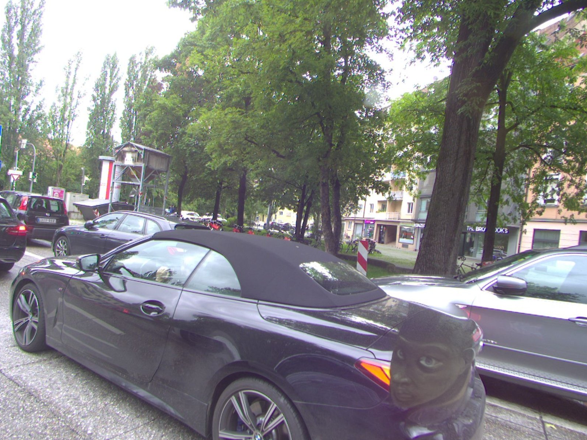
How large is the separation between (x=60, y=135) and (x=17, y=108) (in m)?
8.18

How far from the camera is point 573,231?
27075 millimetres

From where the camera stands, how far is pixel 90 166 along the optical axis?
206 ft

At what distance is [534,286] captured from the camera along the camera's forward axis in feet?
11.9

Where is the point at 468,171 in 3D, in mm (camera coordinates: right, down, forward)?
(4607, -1206, 9668)

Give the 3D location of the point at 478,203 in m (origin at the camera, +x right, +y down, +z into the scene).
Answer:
(10.82, -0.94, 21.51)

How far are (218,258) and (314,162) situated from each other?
906 cm

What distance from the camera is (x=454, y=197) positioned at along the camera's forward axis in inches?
377

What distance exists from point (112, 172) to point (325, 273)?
27.2 m

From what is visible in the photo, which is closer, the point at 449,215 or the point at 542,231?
the point at 449,215

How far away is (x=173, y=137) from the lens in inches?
839

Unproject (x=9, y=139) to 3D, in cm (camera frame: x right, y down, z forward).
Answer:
(-3940, -1073, 4958)

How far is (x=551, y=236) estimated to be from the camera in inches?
1131

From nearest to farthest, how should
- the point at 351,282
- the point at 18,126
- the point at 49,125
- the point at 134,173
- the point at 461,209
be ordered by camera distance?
1. the point at 351,282
2. the point at 461,209
3. the point at 134,173
4. the point at 18,126
5. the point at 49,125

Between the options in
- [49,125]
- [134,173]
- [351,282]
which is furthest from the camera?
[49,125]

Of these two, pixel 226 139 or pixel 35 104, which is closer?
pixel 226 139

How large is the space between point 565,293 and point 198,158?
16604 mm

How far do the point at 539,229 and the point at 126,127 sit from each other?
6729 cm

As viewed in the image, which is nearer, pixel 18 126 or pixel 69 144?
pixel 18 126

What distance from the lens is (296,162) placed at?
39.9ft

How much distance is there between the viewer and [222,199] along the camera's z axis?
3512 centimetres

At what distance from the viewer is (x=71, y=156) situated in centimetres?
6239

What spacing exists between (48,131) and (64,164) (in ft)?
36.5
